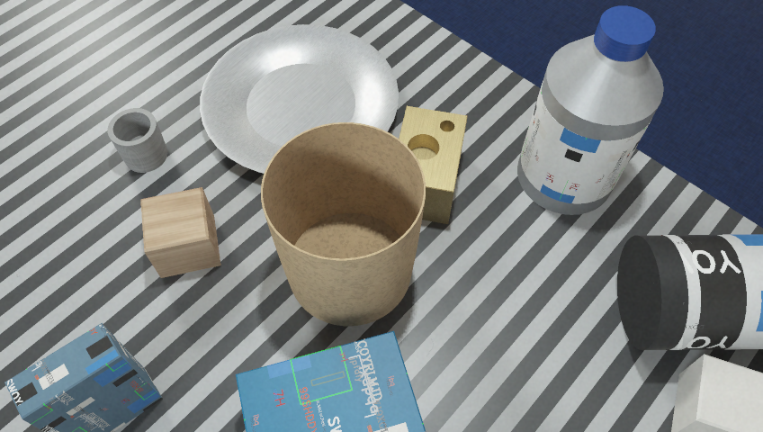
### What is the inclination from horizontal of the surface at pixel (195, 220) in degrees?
0

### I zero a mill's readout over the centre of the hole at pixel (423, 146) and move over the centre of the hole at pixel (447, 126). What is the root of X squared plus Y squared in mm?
24

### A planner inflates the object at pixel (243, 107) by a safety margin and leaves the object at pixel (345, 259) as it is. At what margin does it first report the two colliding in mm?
28

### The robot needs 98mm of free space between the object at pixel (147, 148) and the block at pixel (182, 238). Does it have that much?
No.

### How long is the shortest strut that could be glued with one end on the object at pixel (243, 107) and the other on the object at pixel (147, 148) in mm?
30

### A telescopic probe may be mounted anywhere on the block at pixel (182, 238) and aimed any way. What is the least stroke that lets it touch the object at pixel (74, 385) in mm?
62

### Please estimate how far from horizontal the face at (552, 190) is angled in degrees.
90

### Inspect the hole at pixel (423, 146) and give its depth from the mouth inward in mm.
15

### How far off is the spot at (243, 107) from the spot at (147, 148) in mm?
82

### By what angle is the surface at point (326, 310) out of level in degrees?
87

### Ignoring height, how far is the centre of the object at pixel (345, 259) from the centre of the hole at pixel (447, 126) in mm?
110

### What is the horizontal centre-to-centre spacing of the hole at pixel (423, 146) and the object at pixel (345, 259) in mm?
86

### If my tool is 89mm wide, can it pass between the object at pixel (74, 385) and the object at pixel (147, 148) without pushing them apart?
Yes.

